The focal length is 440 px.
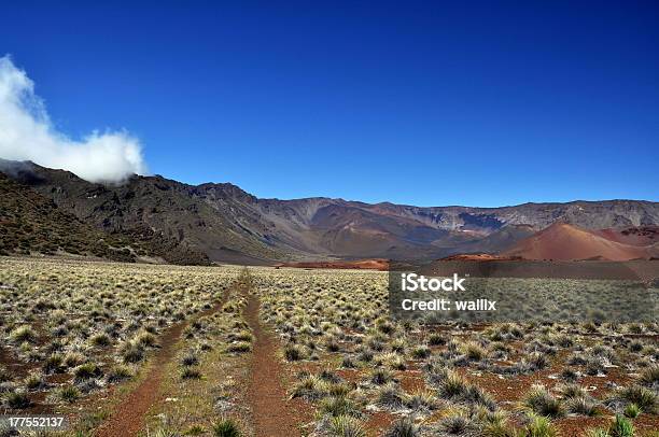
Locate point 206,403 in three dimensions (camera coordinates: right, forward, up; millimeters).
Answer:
(-2779, 9938, -4162)

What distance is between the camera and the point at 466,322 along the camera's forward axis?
22.2m

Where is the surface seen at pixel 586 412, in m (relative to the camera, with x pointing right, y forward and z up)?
(5.08, 8.73, -3.85)

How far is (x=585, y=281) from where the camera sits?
1590 inches

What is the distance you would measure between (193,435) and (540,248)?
139ft

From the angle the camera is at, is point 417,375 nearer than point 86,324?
Yes

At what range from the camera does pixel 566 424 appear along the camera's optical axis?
819 centimetres

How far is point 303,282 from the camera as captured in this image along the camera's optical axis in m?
49.4

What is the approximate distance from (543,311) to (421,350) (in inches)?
541

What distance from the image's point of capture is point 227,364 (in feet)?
44.8

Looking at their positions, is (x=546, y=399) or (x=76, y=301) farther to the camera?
(x=76, y=301)

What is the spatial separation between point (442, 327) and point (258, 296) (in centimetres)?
1779

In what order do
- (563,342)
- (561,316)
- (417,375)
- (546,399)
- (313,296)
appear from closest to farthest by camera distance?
1. (546,399)
2. (417,375)
3. (563,342)
4. (561,316)
5. (313,296)

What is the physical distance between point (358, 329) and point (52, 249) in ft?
255

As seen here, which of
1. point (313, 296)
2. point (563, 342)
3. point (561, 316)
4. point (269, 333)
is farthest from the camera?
point (313, 296)

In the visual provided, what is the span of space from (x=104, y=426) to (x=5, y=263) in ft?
173

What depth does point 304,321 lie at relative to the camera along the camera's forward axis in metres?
21.2

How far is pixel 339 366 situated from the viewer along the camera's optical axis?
13578 mm

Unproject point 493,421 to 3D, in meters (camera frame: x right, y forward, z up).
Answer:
(2.93, 7.86, -3.62)

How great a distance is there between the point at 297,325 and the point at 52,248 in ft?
251

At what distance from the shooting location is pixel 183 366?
1291 centimetres

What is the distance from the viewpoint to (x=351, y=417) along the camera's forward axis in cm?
872

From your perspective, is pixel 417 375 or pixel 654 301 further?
pixel 654 301
